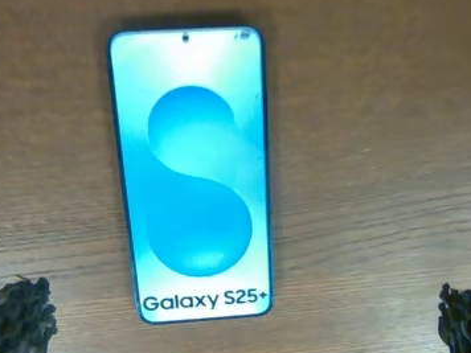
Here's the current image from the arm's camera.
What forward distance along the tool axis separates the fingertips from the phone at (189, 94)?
approx. 0.13 metres

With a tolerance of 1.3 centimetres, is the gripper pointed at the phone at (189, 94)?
nope

